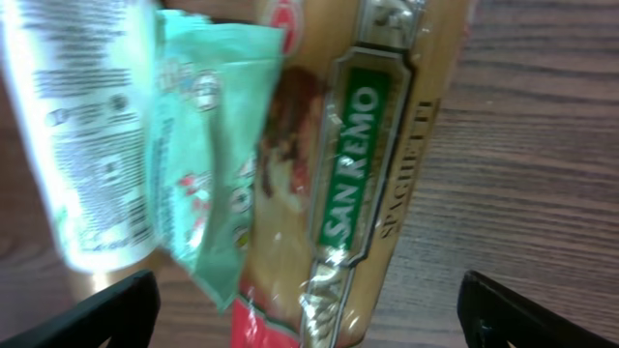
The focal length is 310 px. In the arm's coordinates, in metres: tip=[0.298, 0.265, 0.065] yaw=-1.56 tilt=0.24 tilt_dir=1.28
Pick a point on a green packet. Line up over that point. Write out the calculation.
Green packet: at (220, 58)
Spot straight below the gripper: (323, 238)
Offset right in the picture ≈ -0.039 m
Offset up in the picture ≈ 0.064 m
Picture right, in the arm's axes = (cos(yaw), sin(yaw)) = (cos(-1.56), sin(-1.56)) = (0.011, -1.000)
Picture up, in the arm's axes = (-sin(yaw), cos(yaw)) = (1.000, 0.011)
Move = offset right * picture right + offset up * picture up = -0.039 * (0.011, -1.000) + 0.064 * (1.000, 0.011) = (0.064, 0.040) m
Goal = tip + move = (0.298, 0.265) + (0.064, 0.040) = (0.362, 0.305) m
Distance to move = sqrt(0.064^2 + 0.040^2) = 0.075 m
Lined up to begin with (within 0.02 m)? 0.075 >= 0.02, so no
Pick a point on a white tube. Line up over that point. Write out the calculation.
White tube: at (80, 43)
Spot straight below the gripper: (323, 238)
Offset right in the picture ≈ -0.096 m
Offset up in the picture ≈ 0.070 m
Picture right, in the arm's axes = (cos(yaw), sin(yaw)) = (cos(-1.56), sin(-1.56)) = (0.011, -1.000)
Picture up, in the arm's axes = (-sin(yaw), cos(yaw)) = (1.000, 0.011)
Move = offset right * picture right + offset up * picture up = -0.096 * (0.011, -1.000) + 0.070 * (1.000, 0.011) = (0.069, 0.097) m
Goal = tip + move = (0.298, 0.265) + (0.069, 0.097) = (0.367, 0.362) m
Distance to move = sqrt(0.069^2 + 0.097^2) = 0.119 m
Lined up to begin with (within 0.02 m)? 0.119 >= 0.02, so no
